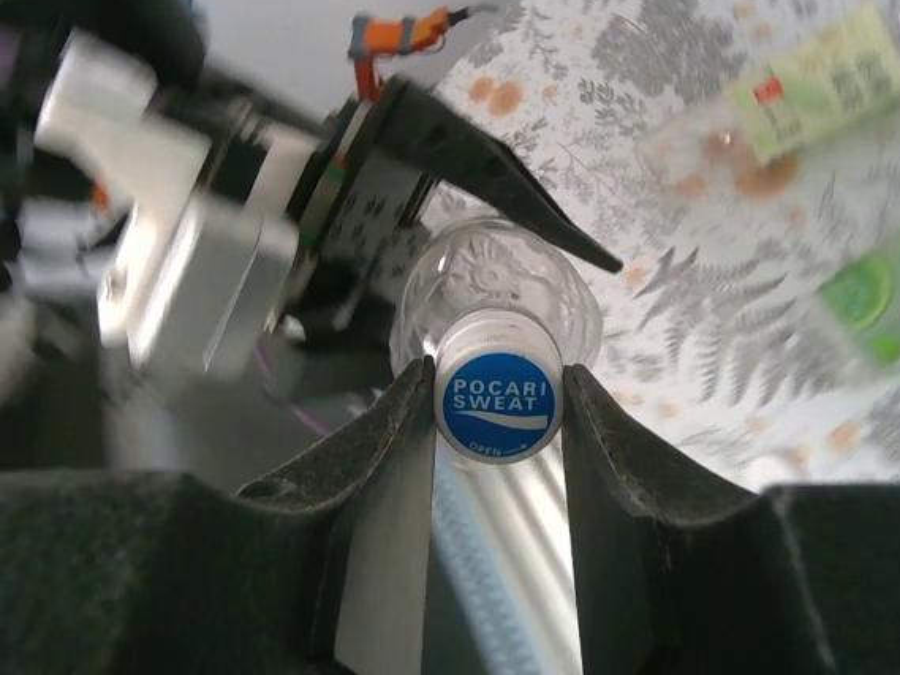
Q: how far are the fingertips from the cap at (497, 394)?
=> Roughly 3.2 centimetres
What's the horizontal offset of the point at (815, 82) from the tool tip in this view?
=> Right by 19.5 centimetres
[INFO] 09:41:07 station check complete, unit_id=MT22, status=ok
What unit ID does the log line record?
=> MT22
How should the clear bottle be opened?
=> Hold the body steady and twist the cap in the arrow's direction
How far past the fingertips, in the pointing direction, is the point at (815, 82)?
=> Roughly 27.6 centimetres
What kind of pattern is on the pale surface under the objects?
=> Grey leaves and ferns with orange spots
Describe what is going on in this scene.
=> A gripper in the foreground has its two dark jaws closed on the cap of a clear bottle, while another robot gripper with black fingers is by the bottle's body. Below and around them is a pale surface printed with plants. At the right are a clear item with a yellow-green label and a blurry green object.
